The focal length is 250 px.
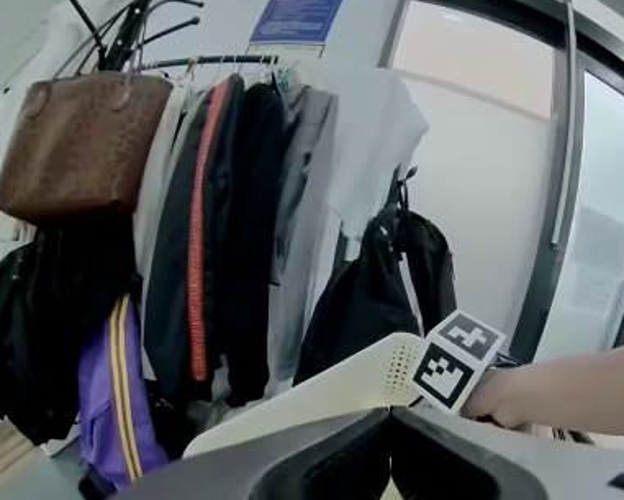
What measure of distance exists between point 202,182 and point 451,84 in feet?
3.823

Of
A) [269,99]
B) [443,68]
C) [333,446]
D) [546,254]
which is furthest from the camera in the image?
[443,68]

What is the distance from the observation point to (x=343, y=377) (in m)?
0.267

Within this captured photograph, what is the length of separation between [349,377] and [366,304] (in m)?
0.169

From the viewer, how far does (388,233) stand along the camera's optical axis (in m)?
0.457

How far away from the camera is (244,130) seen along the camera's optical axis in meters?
0.520

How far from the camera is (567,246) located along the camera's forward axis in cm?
78.1

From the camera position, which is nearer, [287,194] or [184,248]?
[184,248]

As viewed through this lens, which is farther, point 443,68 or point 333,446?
point 443,68

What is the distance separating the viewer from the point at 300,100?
1.824 ft

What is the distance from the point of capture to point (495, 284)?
0.903 meters

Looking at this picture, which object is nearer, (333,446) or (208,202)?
(333,446)

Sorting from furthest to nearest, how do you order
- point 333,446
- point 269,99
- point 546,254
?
1. point 546,254
2. point 269,99
3. point 333,446

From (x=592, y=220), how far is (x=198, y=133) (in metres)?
1.584

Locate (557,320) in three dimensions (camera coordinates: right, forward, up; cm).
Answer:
(118.8, 79.4, -31.6)

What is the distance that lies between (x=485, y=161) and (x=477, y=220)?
280 mm

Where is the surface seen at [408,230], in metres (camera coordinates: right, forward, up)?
(0.227, 0.563, 0.052)

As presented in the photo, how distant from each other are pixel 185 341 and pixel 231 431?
0.360 metres

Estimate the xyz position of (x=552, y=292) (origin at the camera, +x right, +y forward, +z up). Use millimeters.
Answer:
(1106, 790, -165)

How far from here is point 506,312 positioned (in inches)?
34.81

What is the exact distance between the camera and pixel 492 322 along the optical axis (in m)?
0.909

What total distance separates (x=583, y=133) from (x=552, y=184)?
15.49 inches

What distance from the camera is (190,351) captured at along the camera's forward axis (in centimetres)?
47.5
